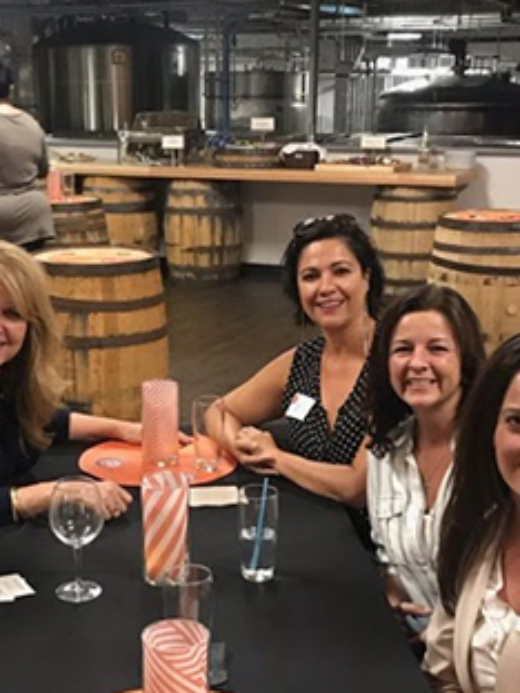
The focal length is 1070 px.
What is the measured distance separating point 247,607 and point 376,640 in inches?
9.5

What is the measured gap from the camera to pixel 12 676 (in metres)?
1.58

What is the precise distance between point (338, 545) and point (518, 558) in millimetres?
498

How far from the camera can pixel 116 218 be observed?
848 cm

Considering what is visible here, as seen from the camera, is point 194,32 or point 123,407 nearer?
point 123,407

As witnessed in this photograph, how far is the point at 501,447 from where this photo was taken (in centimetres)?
171

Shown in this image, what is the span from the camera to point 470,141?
9.03 m

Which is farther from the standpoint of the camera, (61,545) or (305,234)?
(305,234)

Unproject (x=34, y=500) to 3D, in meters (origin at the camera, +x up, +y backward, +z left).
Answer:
(-0.33, -2.24, 0.48)

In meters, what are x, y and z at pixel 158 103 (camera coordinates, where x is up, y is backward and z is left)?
(3.20, -14.66, 1.35)

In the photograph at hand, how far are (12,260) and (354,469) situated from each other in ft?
3.05

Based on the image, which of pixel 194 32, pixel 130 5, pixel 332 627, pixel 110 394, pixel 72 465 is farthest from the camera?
pixel 194 32

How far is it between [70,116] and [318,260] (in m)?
12.0

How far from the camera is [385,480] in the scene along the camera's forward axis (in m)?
2.41

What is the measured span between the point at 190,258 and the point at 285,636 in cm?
707

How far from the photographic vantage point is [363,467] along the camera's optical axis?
2.55 m

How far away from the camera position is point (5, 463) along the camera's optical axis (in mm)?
2485

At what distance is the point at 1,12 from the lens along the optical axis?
14559 millimetres

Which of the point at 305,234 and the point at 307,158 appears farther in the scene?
the point at 307,158

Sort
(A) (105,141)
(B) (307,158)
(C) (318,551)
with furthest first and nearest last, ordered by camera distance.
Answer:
(A) (105,141)
(B) (307,158)
(C) (318,551)

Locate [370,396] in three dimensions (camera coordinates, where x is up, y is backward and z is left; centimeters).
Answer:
(-11, -245, -25)

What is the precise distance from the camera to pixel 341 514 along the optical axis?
237 centimetres

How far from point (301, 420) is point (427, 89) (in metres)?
12.4
